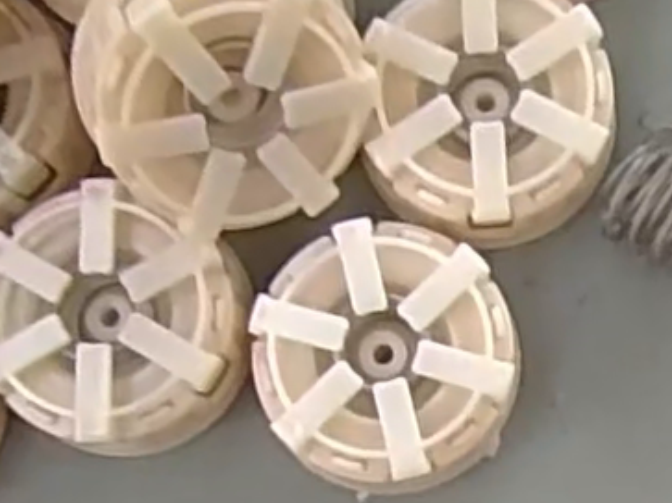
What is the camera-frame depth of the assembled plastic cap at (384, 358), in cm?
27.8
